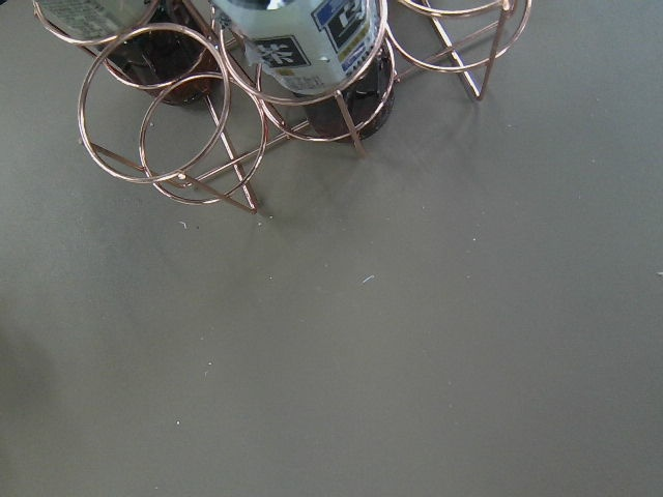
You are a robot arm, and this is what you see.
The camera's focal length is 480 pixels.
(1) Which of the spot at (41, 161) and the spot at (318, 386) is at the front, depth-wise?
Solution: The spot at (318, 386)
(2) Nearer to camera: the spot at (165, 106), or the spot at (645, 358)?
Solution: The spot at (645, 358)
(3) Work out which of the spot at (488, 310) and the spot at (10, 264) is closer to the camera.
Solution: The spot at (488, 310)
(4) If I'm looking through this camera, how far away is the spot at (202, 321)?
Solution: 36 centimeters
